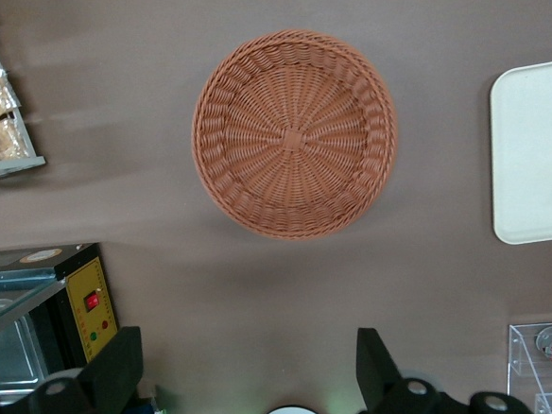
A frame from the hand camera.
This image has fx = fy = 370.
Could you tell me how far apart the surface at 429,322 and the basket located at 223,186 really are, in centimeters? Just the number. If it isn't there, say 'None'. 42.2
